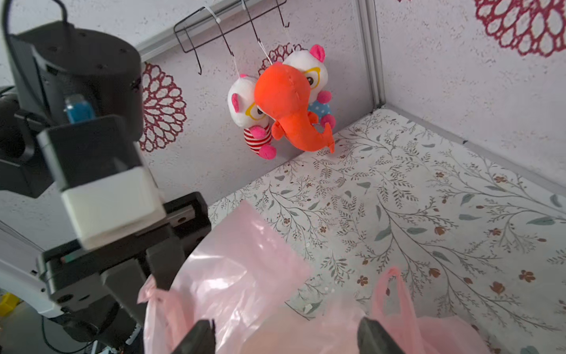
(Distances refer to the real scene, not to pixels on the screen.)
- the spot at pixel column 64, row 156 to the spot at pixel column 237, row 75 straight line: 0.602 m
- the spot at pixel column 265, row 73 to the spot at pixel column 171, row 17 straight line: 0.224 m
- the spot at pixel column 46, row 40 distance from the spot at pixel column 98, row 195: 0.137 m
